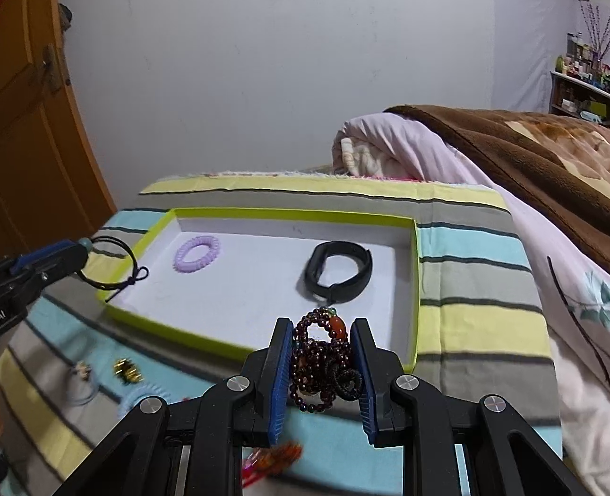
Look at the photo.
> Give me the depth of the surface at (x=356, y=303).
About 9.1 inches.
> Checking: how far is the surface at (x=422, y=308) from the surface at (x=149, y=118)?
About 51.8 inches.
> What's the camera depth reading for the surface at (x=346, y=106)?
About 48.8 inches.
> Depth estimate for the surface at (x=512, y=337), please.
About 6.9 inches.
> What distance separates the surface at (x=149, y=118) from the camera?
About 41.9 inches.
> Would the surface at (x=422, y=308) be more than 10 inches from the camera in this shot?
No.
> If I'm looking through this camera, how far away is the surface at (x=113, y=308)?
About 8.7 inches.
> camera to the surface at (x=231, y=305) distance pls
About 9.7 inches.
